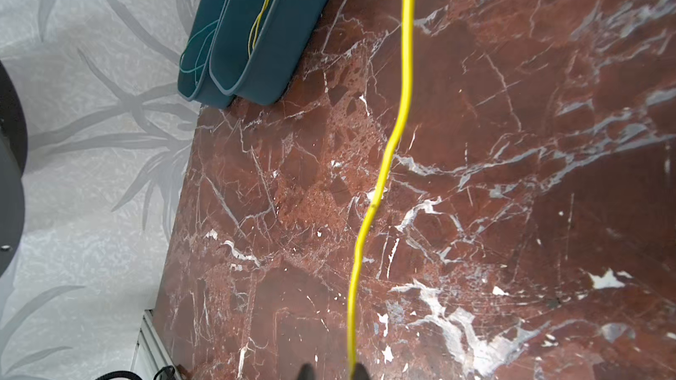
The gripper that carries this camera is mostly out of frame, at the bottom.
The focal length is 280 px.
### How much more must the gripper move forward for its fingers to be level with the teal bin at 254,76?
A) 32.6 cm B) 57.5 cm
A)

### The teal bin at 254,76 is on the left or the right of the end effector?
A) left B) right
A)

